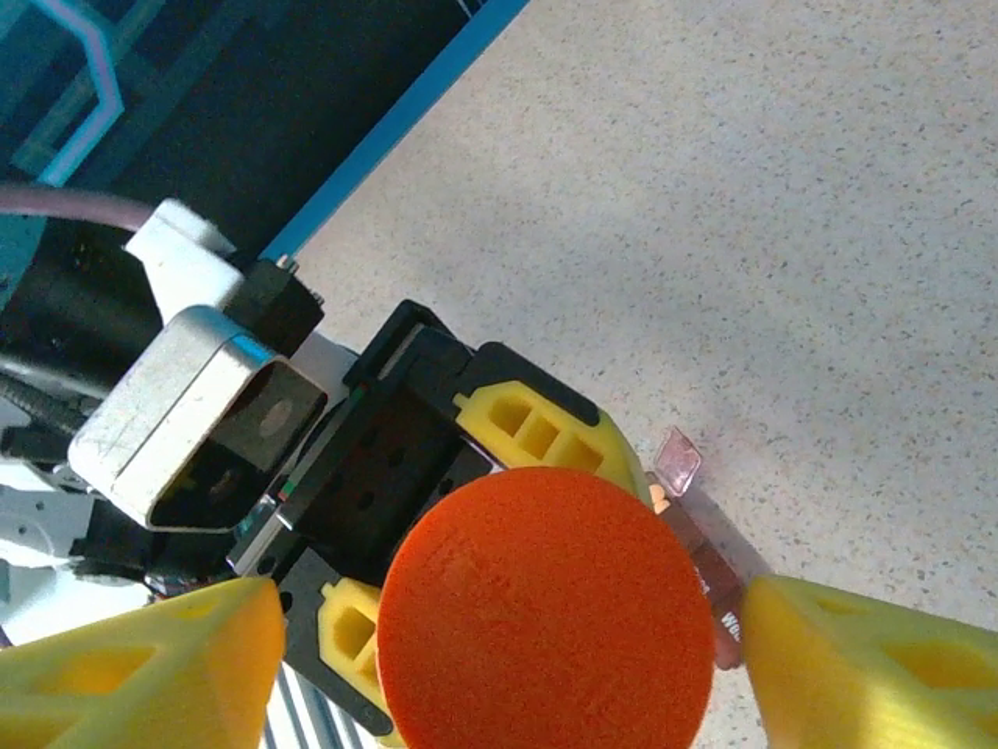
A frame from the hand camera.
[request] Someone directly in front of the camera, looking back at it, wants to face the containers at pixel (x=714, y=578). Should they turn right or left?
[reply] left
[request] In photo terms, if a rope tied to the containers at pixel (x=714, y=578) is pulled rightwards, does the containers at pixel (x=714, y=578) move away from the centre or toward the centre?
[reply] away from the centre
